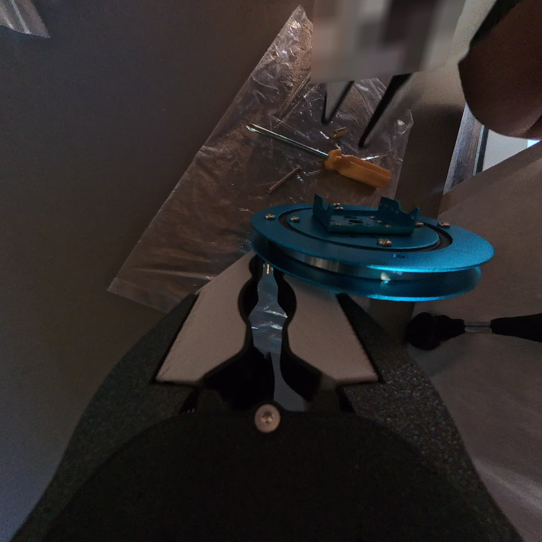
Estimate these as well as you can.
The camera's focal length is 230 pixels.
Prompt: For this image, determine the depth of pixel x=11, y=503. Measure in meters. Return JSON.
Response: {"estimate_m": 0.096}

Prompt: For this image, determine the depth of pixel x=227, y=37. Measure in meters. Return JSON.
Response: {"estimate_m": 0.184}

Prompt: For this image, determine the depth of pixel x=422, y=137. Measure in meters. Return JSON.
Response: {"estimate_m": 0.282}

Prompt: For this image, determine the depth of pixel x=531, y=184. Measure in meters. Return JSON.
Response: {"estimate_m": 0.204}

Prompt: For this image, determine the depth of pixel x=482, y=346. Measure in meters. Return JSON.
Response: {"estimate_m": 0.176}

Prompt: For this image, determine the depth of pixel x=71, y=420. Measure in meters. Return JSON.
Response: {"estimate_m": 0.108}

